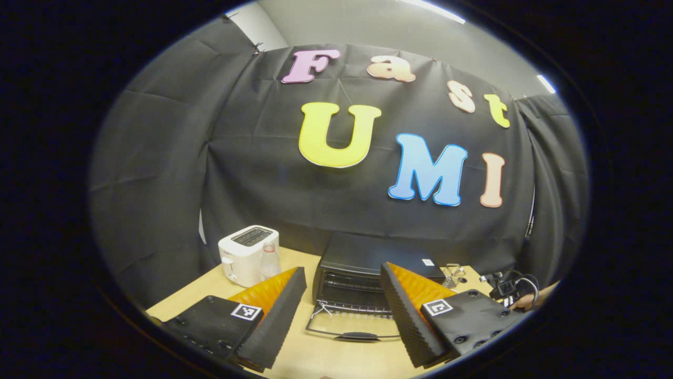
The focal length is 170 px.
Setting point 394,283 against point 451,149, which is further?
point 451,149

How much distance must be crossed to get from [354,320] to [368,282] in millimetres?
148

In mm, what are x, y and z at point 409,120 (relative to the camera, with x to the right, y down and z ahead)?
(309, -356, 614)

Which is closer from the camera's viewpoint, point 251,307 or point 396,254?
point 251,307

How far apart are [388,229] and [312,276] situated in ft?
1.245

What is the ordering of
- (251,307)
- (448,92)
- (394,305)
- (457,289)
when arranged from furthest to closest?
(448,92), (457,289), (394,305), (251,307)

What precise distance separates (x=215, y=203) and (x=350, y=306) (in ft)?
2.645

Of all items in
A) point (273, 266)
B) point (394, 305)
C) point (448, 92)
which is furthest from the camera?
point (448, 92)

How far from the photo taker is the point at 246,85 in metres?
0.661

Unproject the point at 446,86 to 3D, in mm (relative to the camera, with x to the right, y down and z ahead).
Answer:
(558, -622, 547)

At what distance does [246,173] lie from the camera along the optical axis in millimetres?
715

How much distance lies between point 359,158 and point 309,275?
55.6 cm

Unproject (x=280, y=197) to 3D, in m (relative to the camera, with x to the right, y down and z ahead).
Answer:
(-0.252, 0.022, 0.714)

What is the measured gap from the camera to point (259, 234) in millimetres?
521

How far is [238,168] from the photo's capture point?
2.348 feet

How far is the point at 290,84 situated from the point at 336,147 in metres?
0.465

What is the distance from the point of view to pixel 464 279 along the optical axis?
503 mm

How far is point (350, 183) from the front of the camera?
2.206ft

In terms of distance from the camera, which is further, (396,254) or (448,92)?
(448,92)

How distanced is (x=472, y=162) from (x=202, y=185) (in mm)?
1315

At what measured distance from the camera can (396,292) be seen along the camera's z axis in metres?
0.091

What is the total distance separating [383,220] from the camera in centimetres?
67.9

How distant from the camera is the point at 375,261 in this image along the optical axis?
0.400m
